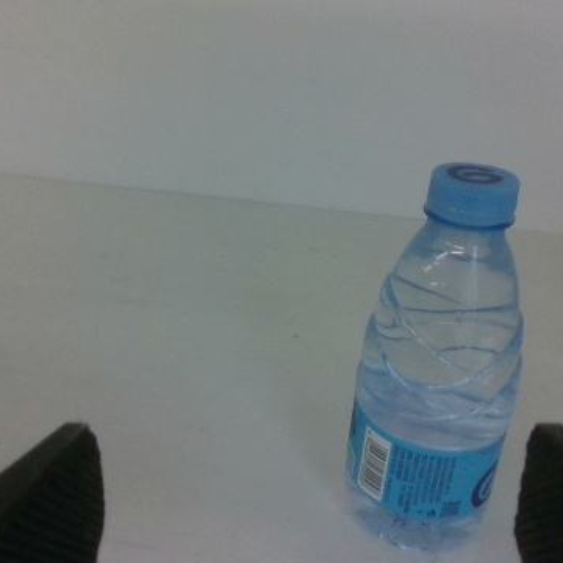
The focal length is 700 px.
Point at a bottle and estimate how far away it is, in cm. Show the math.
Pixel: (440, 366)
Edges: (365, 340), (520, 371)
Span in the image = √((520 - 365)² + (371 - 340)²) = 158 px
Real span ≈ 6.0 cm
Depth = focal length · real span / span in the image = 700 · 6.0 / 158 = 26.6 cm
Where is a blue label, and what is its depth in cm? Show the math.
Pixel: (429, 484)
Edges: (351, 453), (490, 484)
Span in the image = √((490 - 351)² + (484 - 453)²) = 142 px
Real span ≈ 5.6 cm
Depth = focal length · real span / span in the image = 700 · 5.6 / 142 = 27.6 cm
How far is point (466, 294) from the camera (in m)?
0.25
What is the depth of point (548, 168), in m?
0.62
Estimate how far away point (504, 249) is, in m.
0.25
